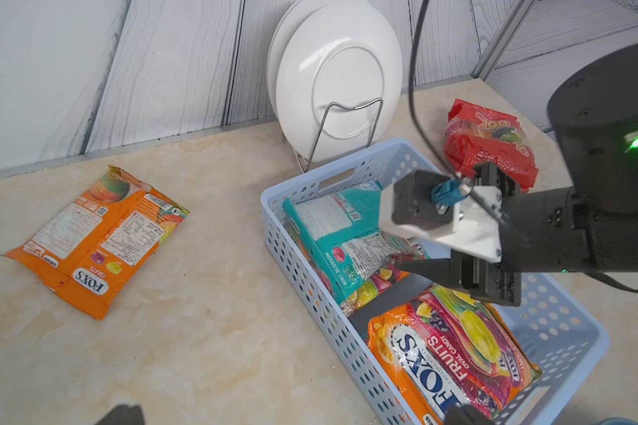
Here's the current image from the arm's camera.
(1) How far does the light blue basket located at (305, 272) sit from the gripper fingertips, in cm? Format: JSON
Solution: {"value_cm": 26.0}
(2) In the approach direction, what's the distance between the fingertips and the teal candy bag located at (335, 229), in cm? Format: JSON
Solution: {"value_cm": 28.0}
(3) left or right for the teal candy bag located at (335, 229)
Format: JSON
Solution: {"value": "right"}
